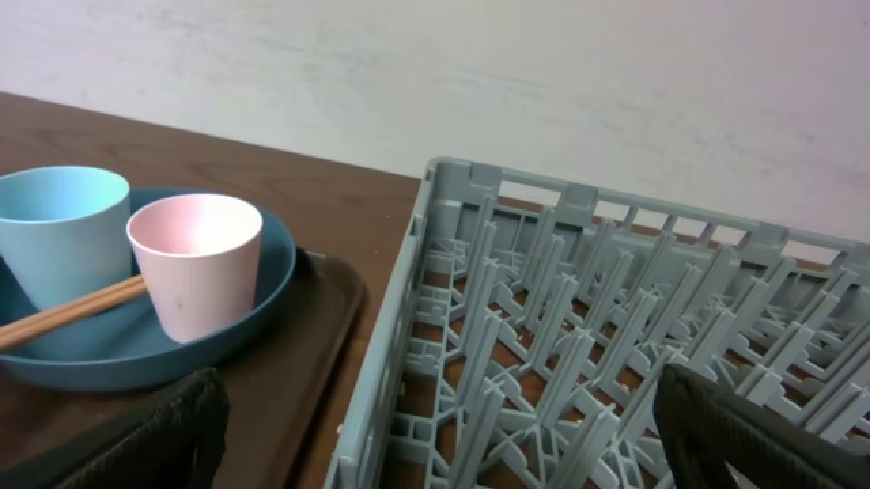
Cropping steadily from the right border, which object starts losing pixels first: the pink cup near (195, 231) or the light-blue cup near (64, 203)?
the pink cup
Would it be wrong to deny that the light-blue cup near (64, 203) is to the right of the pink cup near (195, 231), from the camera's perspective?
no
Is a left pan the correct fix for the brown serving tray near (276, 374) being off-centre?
yes
